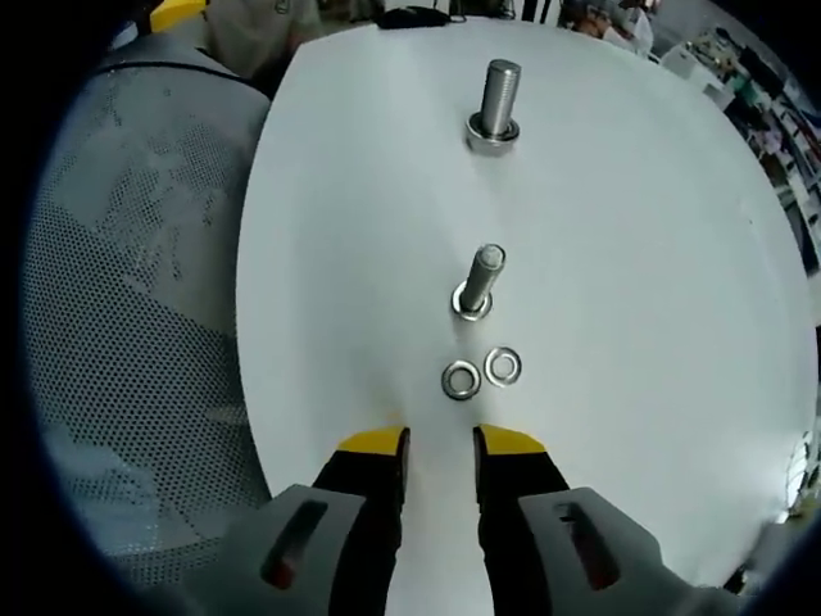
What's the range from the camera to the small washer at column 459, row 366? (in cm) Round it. Somewhere near 13 centimetres.
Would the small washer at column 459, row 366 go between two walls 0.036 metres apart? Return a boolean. true
